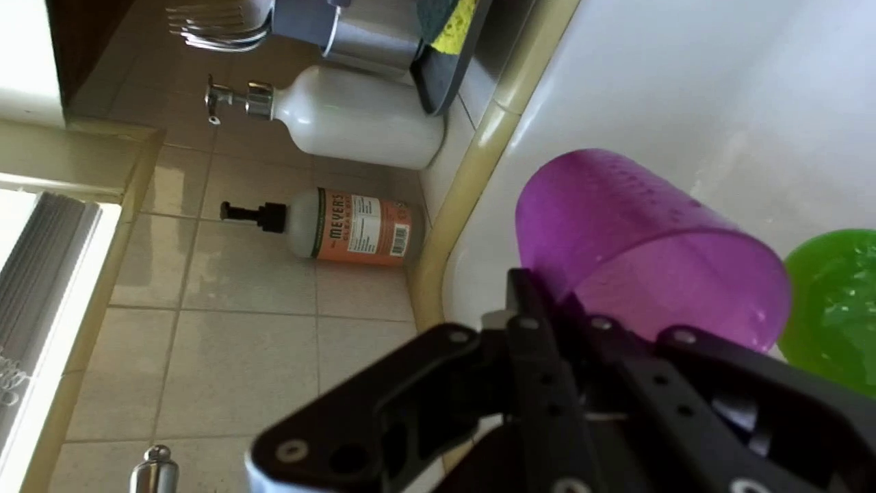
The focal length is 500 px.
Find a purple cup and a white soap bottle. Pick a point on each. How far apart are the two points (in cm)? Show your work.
Purple cup: pixel (694, 281), depth ≈ 16.3 cm
White soap bottle: pixel (354, 117), depth ≈ 44.0 cm
Offset across the image ≈ 20.3 cm
Depth offset = 44.0 - 16.3 = 27.7 cm
Distance = √(offset across the image² + depth offset²) = √(20.3² + 27.7²) = 34.3 cm
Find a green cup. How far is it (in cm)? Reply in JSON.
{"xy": [829, 336], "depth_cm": 25.4}
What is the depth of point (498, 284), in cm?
46.9
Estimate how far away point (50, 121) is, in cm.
50.0
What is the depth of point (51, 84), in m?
0.473
